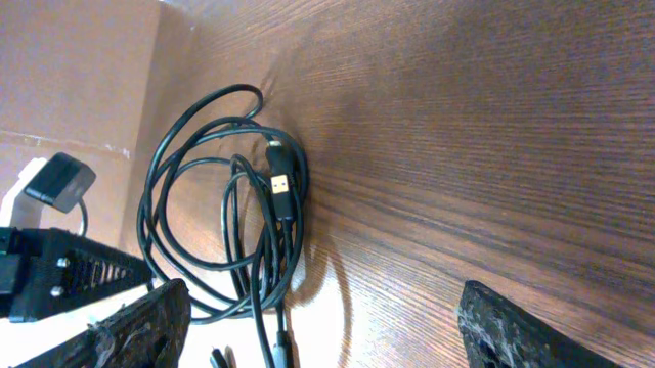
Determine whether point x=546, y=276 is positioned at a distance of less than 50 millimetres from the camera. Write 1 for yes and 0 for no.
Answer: 0
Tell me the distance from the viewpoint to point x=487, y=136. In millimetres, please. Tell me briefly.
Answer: The range from the camera to point x=487, y=136 is 152 millimetres.
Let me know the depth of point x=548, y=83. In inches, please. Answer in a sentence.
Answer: In this image, the depth of point x=548, y=83 is roughly 5.3 inches.
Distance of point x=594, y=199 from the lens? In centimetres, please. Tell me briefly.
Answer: Point x=594, y=199 appears at a camera distance of 11.8 centimetres.
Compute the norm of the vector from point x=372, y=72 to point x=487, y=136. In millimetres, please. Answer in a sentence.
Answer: The vector from point x=372, y=72 to point x=487, y=136 has a length of 94 millimetres.
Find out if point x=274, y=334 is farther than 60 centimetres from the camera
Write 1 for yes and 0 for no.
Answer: 0
